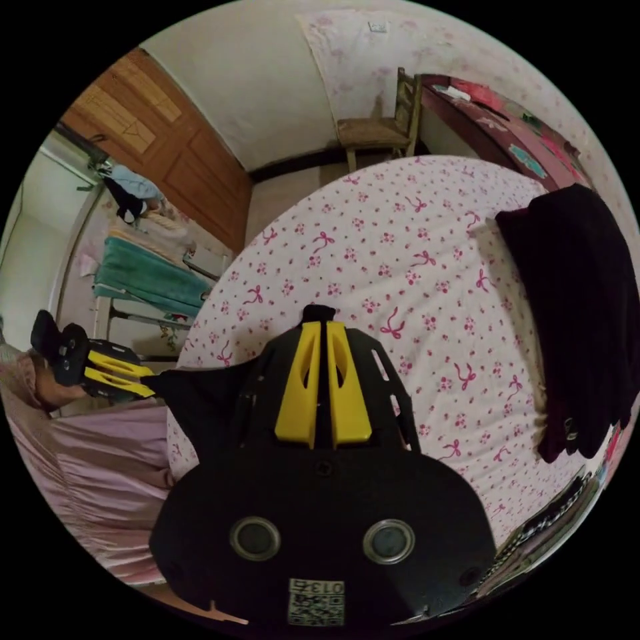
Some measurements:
Question: Camera distance of pixel (276, 209) (metres)? Format: JSON
Answer: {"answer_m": 1.315}

Question: Camera distance of pixel (446, 435) (metres)? Format: JSON
Answer: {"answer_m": 0.171}

Question: Camera distance of pixel (475, 376) (metres)? Format: JSON
Answer: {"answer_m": 0.174}

Question: Camera distance of pixel (270, 206) (metres)? Format: JSON
Answer: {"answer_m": 1.338}

